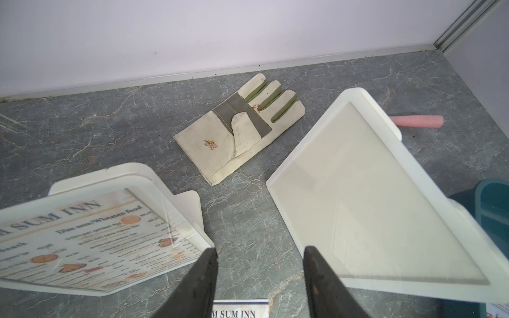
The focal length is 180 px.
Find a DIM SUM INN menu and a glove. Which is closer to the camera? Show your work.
DIM SUM INN menu: at (82, 237), depth ≈ 14.7 cm
Glove: at (242, 128), depth ≈ 37.1 cm
Depths: 14.7 < 37.1
Closer to the camera: DIM SUM INN menu
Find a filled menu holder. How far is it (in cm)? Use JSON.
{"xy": [154, 179], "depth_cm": 13.1}
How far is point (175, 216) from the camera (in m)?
0.169
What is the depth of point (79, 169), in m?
0.330
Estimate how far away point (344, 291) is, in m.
0.065
